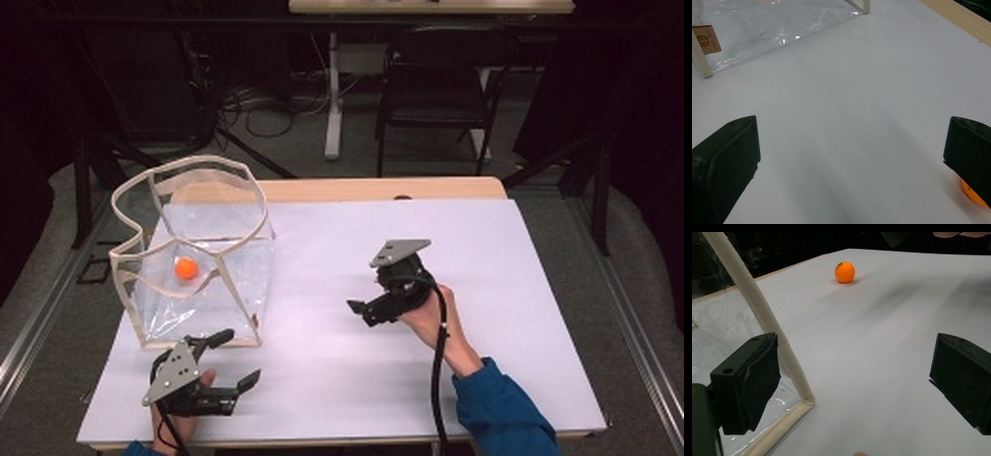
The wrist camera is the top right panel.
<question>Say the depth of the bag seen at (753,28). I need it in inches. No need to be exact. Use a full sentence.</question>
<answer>Measured from the camera, the bag seen at (753,28) is 11 in away.</answer>
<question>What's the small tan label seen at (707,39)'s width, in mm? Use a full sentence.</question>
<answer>The small tan label seen at (707,39) has a width of 19 mm.</answer>
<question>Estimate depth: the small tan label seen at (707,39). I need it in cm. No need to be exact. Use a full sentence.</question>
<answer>The camera sees the small tan label seen at (707,39) at a depth of 21 cm.</answer>
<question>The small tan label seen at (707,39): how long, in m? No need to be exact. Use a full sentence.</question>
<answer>Physically, the small tan label seen at (707,39) is about 0.03 m in length.</answer>
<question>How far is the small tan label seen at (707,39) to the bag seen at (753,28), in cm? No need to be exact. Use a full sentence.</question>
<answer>The actual distance between the small tan label seen at (707,39) and the bag seen at (753,28) is close to 9 cm.</answer>
